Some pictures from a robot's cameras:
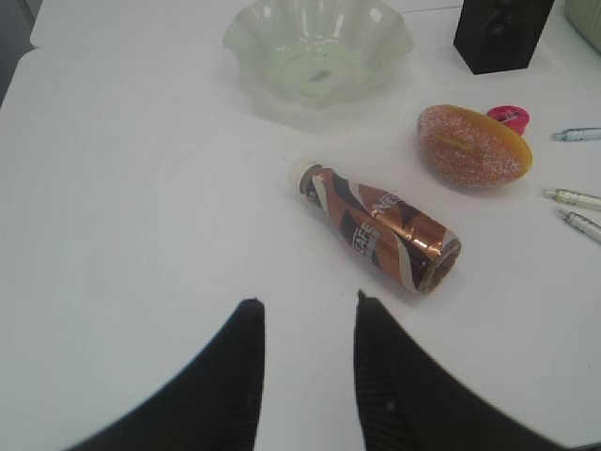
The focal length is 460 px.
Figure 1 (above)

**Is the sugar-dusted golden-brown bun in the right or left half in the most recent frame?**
right

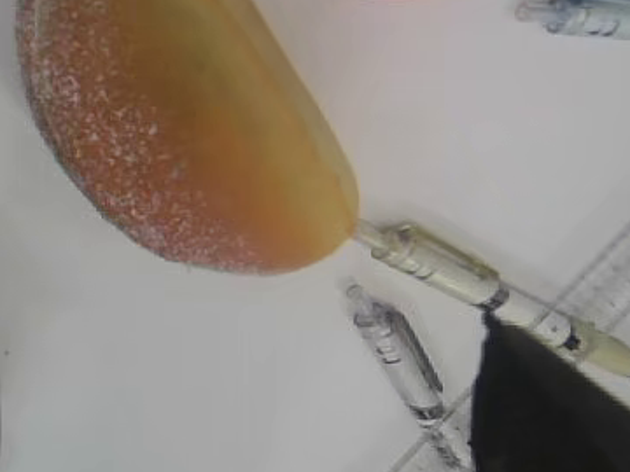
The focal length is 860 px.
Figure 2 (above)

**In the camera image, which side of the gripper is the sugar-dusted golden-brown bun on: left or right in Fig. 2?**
left

